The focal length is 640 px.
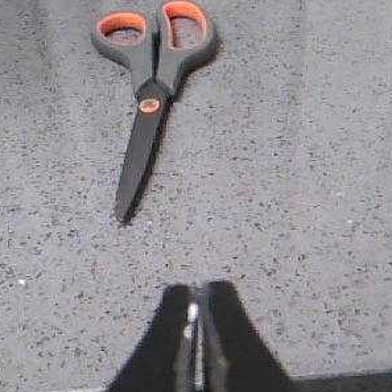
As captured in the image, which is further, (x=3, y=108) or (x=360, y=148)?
(x=3, y=108)

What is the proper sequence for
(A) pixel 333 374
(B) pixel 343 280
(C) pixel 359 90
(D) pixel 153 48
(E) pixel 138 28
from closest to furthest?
(A) pixel 333 374 < (B) pixel 343 280 < (C) pixel 359 90 < (D) pixel 153 48 < (E) pixel 138 28

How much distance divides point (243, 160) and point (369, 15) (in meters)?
0.172

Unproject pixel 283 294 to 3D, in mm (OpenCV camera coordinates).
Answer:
(34, 39, 256)

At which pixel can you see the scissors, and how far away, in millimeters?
(152, 69), 367 millimeters

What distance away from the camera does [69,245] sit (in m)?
0.280

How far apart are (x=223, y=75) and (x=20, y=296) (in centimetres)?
18.0

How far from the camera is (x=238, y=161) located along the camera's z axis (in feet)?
1.038

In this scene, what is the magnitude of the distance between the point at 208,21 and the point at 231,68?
4.2cm

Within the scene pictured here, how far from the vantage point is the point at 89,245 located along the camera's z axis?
0.280 metres

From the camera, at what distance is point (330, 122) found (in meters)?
0.338

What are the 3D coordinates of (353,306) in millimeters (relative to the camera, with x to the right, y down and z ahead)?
(60, 42, 251)

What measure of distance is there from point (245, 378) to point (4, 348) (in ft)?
0.593

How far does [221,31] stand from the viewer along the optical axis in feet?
1.361

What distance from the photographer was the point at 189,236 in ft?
0.921

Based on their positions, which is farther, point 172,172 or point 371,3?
point 371,3

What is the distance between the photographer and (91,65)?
389 mm

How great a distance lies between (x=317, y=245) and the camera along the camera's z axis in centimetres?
27.4
